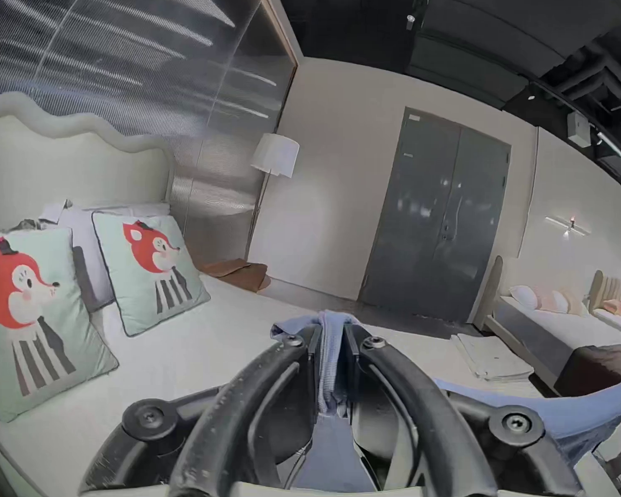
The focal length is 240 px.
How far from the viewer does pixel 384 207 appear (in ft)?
8.081

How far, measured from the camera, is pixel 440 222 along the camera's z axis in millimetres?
2373

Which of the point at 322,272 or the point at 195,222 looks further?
the point at 322,272

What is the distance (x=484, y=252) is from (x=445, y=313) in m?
0.886

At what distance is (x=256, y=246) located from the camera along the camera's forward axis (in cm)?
276.8

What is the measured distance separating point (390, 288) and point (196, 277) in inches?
86.81

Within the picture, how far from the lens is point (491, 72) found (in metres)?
1.445

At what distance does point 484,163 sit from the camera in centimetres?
215.0

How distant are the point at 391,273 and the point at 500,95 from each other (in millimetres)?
2513

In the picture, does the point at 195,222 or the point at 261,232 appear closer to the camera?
the point at 195,222

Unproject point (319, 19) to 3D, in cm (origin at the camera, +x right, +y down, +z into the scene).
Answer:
(1.0, -306.6, 220.2)

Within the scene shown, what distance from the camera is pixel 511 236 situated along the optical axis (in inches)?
86.75

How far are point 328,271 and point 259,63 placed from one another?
2256mm

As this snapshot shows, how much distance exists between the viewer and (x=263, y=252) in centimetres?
276.5

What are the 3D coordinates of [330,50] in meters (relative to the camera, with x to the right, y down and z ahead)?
(0.179, -2.460, 2.269)

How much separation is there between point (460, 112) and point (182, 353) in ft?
10.597

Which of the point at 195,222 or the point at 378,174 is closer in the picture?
the point at 195,222

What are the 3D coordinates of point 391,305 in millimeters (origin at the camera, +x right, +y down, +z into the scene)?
(928, 673, 2619)

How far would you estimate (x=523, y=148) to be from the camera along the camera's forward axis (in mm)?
1983

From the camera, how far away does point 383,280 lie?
2.589m

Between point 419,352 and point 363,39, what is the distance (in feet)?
10.951
